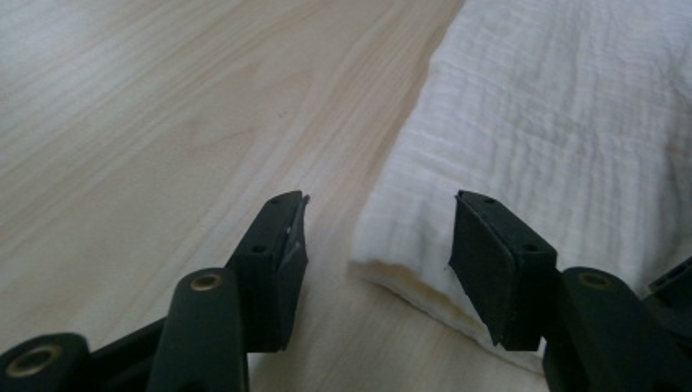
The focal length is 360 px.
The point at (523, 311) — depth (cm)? 7.0 cm
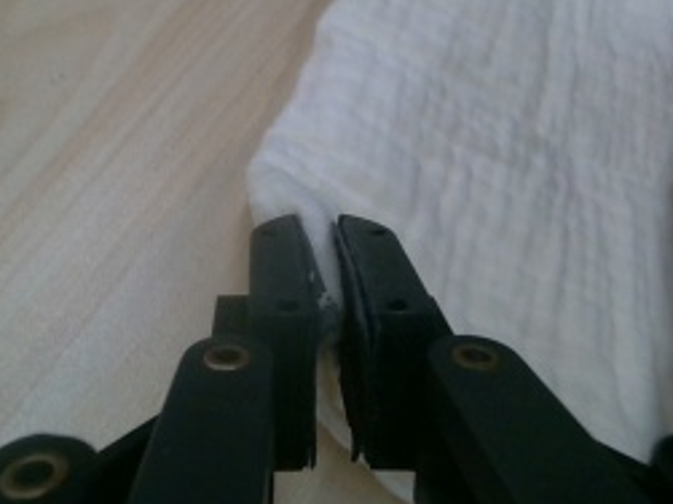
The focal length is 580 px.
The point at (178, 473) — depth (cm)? 5.3 cm
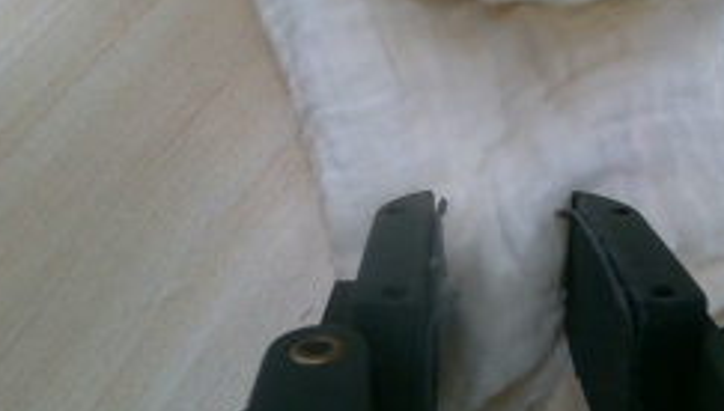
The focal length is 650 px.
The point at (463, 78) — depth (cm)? 11.8 cm
